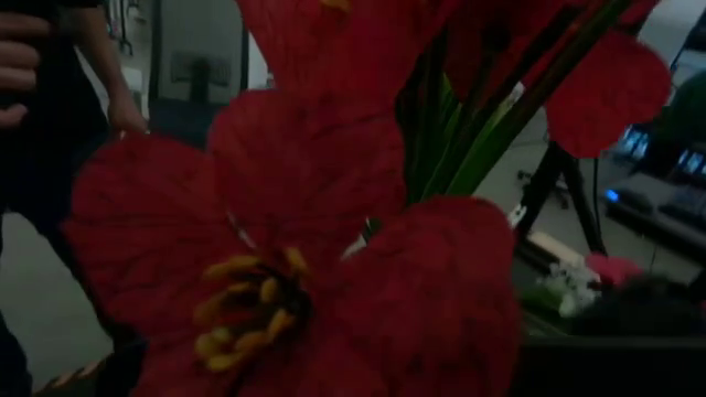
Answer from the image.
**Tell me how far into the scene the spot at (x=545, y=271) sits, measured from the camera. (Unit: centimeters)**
71.3

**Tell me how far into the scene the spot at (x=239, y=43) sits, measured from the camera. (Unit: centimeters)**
187.9

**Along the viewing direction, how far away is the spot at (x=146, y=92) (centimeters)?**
179.4

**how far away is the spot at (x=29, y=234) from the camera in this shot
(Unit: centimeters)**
151.2

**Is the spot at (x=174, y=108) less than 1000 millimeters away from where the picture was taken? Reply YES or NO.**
NO.

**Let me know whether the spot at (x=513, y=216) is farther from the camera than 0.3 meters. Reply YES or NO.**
YES.

